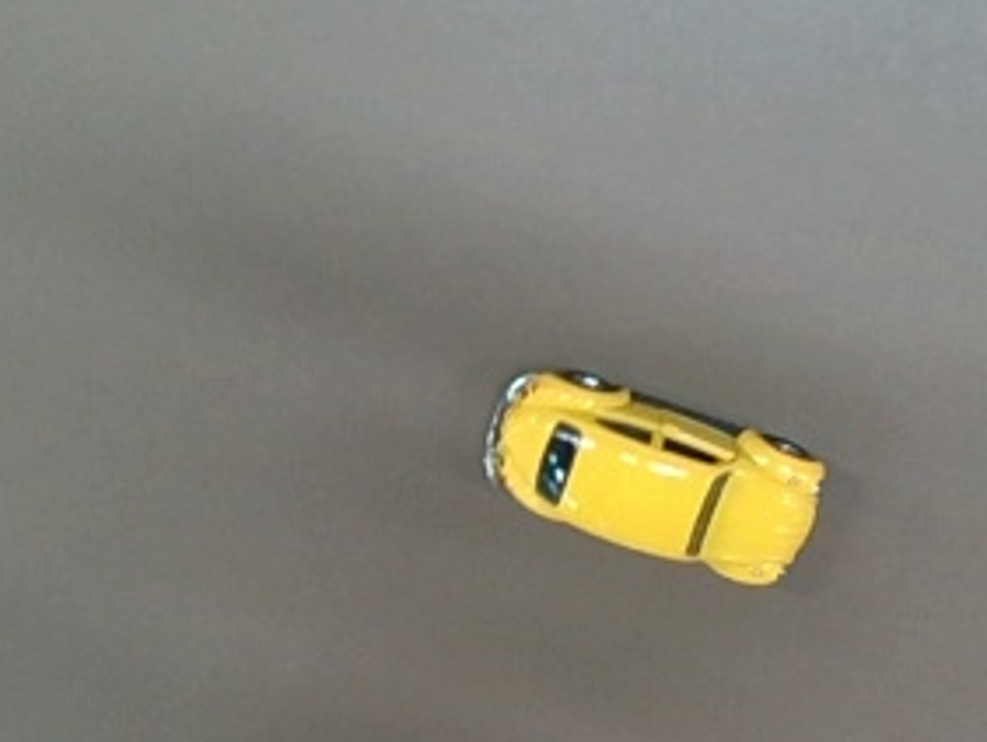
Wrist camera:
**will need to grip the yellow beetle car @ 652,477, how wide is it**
0.05 meters

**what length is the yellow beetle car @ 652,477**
0.11 meters

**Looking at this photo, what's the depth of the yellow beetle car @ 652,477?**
0.42 meters

